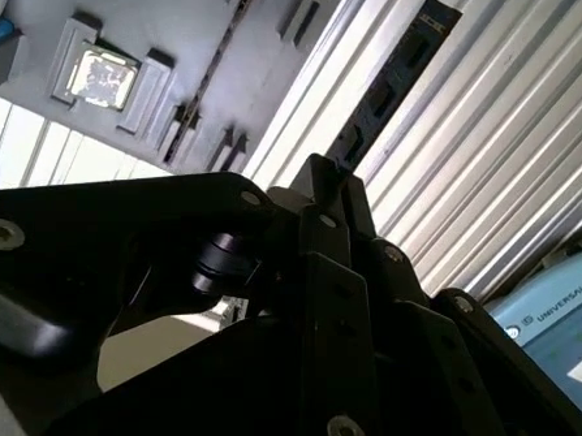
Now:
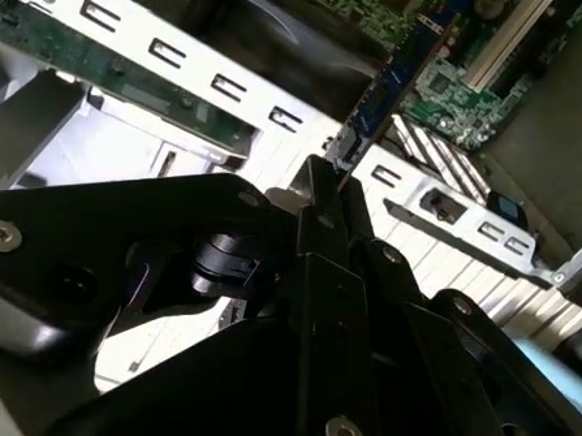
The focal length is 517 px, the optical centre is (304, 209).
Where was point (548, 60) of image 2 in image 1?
out of view
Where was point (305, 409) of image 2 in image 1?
on the gripper
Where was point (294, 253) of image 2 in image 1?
on the gripper
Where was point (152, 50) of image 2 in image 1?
out of view
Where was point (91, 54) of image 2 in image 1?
out of view
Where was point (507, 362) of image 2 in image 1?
on the gripper
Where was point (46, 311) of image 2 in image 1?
on the gripper
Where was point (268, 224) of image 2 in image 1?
on the gripper
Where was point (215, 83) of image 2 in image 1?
out of view
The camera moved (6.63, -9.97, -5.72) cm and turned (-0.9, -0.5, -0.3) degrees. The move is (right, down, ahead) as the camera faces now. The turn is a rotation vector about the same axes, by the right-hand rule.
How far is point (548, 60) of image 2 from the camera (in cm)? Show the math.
Same point in image 1: out of view, so can't triangulate
Depth by eye ≈ 33.5 cm
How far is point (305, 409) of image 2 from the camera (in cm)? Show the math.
Same point in image 1: it moves with the camera, so can't triangulate
Depth by eye ≈ 6.5 cm
